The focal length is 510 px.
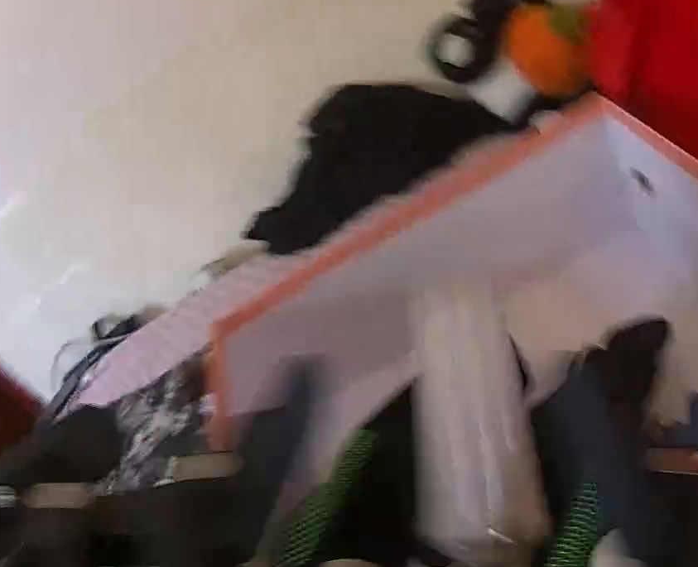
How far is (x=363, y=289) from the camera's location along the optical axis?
395 millimetres

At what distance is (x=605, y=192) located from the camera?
0.367m

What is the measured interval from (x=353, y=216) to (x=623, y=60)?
0.410 meters

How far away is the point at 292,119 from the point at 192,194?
0.204m

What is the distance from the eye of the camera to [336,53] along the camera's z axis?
659 mm

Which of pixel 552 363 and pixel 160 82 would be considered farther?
pixel 160 82

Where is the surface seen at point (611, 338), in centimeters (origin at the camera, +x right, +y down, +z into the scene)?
(17.0, 3.9, 30.2)

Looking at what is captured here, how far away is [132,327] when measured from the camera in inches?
35.18

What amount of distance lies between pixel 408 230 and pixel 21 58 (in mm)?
707

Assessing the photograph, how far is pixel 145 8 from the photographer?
61.0 centimetres

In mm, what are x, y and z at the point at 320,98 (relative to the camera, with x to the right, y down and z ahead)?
(-47, -262, 698)

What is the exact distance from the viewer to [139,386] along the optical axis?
2.282 ft

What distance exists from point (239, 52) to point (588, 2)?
46.4 cm

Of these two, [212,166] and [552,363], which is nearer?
[552,363]

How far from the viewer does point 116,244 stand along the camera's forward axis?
831 millimetres

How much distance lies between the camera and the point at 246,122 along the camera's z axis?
717mm

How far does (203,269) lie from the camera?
0.856 metres

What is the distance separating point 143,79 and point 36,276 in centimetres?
46.5

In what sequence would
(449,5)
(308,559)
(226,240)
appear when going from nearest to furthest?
(308,559), (449,5), (226,240)

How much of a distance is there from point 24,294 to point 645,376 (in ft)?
3.459

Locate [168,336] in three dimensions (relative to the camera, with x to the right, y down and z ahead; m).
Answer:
(-0.278, 0.084, 0.746)

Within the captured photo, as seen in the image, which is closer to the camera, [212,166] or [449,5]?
[449,5]

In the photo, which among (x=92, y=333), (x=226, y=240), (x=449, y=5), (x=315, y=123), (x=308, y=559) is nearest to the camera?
(x=308, y=559)
